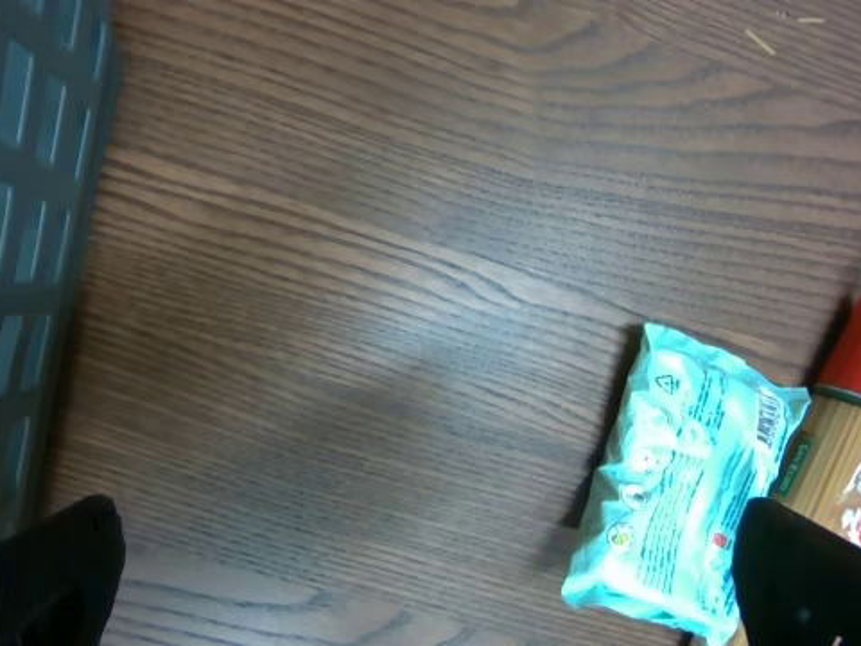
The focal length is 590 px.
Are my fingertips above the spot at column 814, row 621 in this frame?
yes

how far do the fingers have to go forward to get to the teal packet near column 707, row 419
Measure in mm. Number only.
136

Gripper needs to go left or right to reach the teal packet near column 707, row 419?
right

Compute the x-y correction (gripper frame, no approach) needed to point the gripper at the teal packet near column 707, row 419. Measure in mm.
123 right / 74 down

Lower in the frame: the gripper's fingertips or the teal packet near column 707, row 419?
the gripper's fingertips

